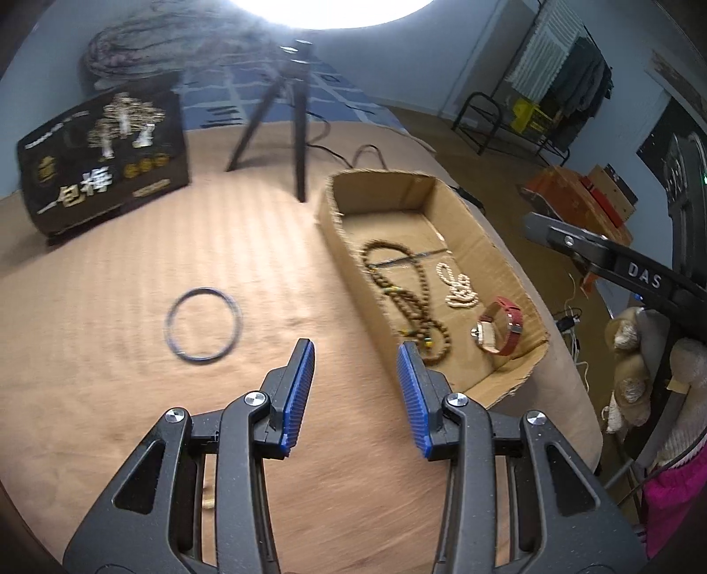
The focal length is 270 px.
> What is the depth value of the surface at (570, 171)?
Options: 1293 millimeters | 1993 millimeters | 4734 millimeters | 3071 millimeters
1293 millimeters
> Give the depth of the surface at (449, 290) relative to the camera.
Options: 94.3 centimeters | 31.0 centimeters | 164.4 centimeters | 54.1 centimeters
31.0 centimeters
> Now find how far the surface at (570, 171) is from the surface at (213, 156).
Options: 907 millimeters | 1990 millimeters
1990 millimeters
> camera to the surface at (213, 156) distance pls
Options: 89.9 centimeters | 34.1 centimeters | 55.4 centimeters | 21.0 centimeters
34.1 centimeters
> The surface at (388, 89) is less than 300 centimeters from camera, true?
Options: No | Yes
Yes
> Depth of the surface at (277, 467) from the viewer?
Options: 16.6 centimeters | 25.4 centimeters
16.6 centimeters
